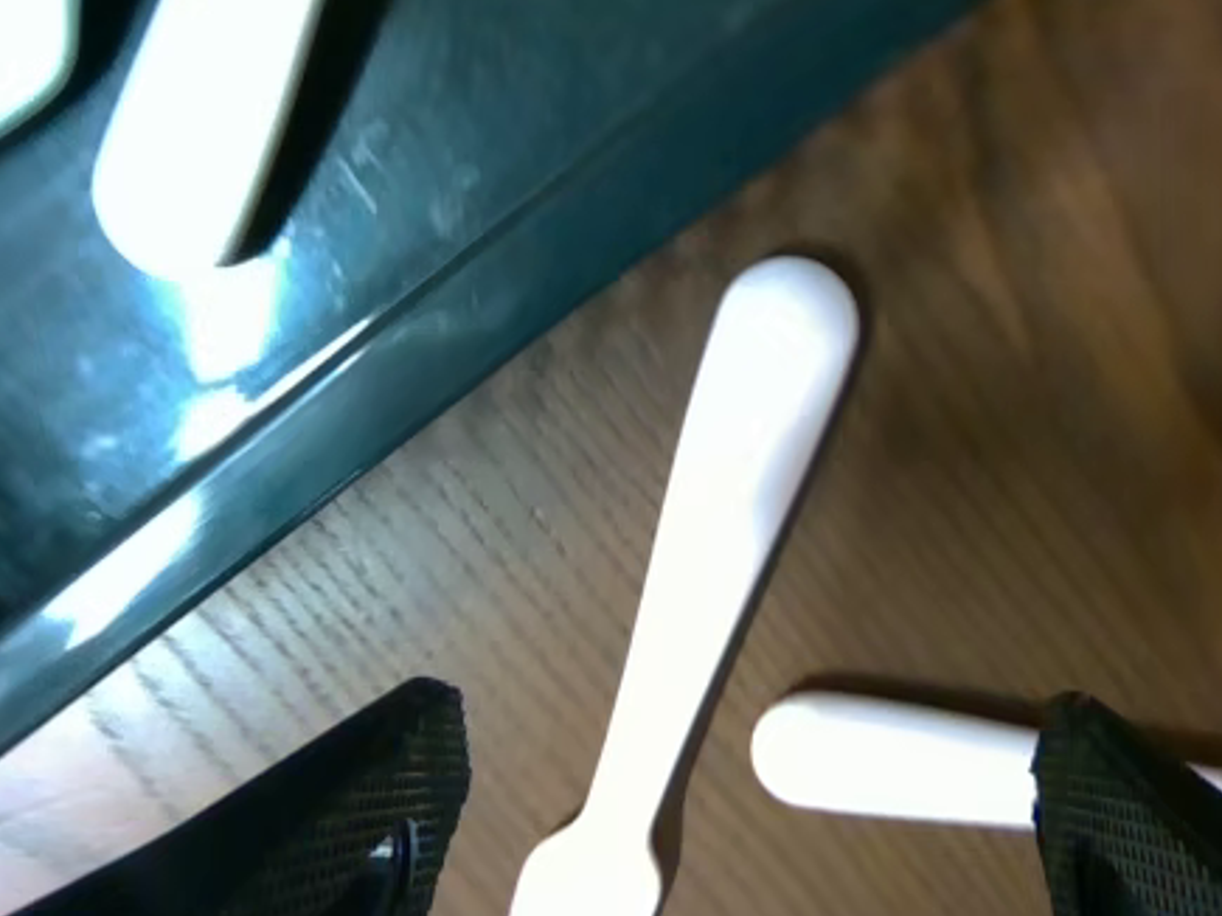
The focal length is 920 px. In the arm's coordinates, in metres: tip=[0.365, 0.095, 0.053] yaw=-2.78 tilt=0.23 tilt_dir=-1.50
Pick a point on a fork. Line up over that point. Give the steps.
Fork: at (712, 524)
Going straight down, the gripper lands at: (721, 545)
Offset right in the image ≈ -0.001 m
Offset up in the image ≈ 0.004 m
Image right, in the arm's axes = (cos(yaw), sin(yaw)) = (cos(-2.78), sin(-2.78)) = (-0.935, -0.354)
Image up, in the arm's axes = (-sin(yaw), cos(yaw)) = (0.354, -0.935)
Move = offset right · image right + offset up · image up = -0.001 · (-0.935, -0.354) + 0.004 · (0.354, -0.935) = (0.002, -0.003) m
Target = tip + move = (0.365, 0.095) + (0.002, -0.003) = (0.367, 0.092) m
Distance to move = √(0.002² + (-0.003)²) = 0.004 m
Lined up before moving (within 0.02 m)? 0.004 < 0.02, so yes
